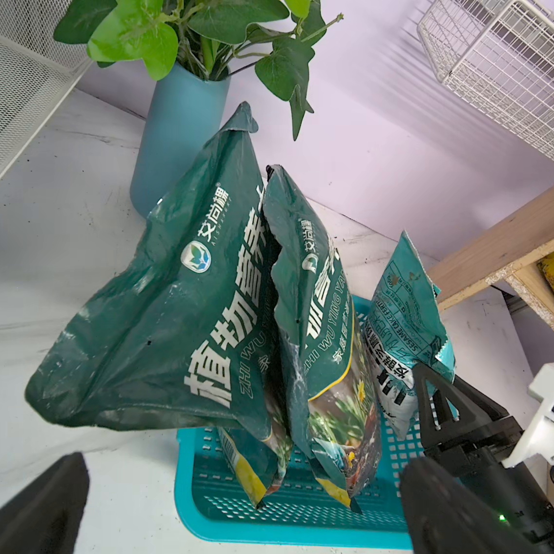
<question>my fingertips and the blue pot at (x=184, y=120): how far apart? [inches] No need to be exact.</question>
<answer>14</answer>
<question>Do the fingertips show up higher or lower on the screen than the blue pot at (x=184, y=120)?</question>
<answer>lower</answer>
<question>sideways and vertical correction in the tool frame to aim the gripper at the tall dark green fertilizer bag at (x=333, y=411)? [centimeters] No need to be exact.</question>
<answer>6 right, 10 down</answer>
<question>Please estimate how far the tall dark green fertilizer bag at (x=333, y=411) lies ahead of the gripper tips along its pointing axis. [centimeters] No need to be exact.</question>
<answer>12</answer>
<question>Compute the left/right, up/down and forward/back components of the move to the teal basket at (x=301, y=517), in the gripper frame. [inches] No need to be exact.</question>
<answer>2 right, 9 down, 5 forward</answer>
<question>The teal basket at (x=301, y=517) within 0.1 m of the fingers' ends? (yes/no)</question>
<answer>no</answer>
